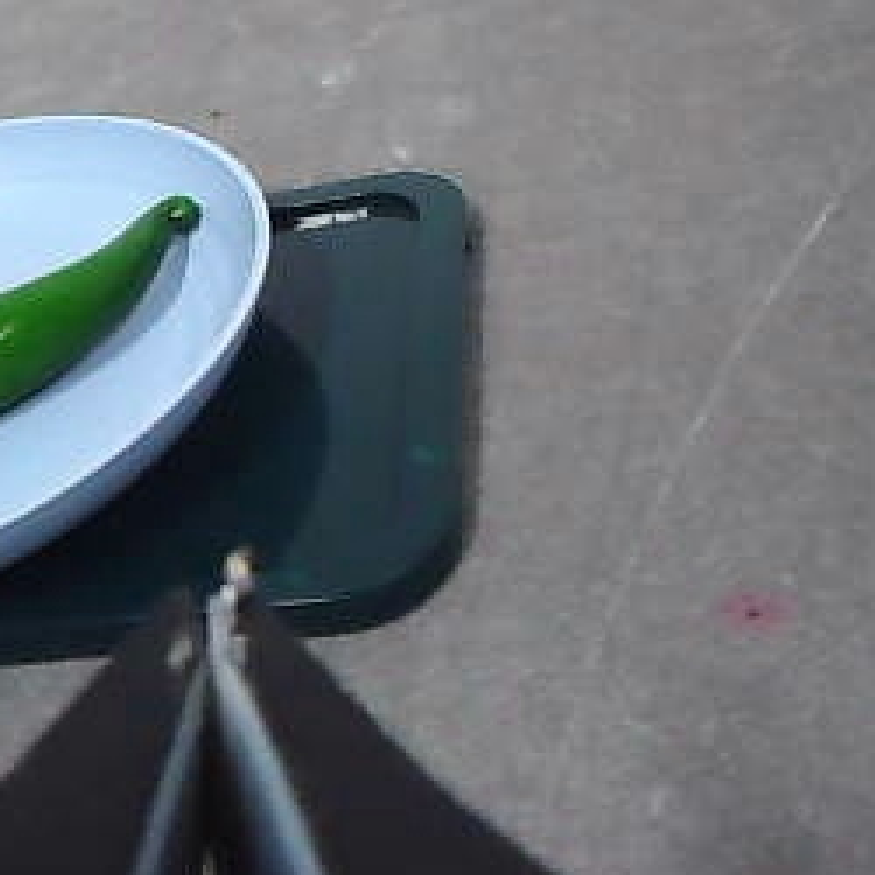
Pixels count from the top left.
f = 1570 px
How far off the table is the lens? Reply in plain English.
The camera is at 8.3 inches.
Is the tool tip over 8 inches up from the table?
No
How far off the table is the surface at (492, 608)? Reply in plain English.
Its height is 0.0 inches.
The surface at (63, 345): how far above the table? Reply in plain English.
It's 0.7 inches up.
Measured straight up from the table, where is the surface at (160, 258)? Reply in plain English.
It's 0.7 inches up.
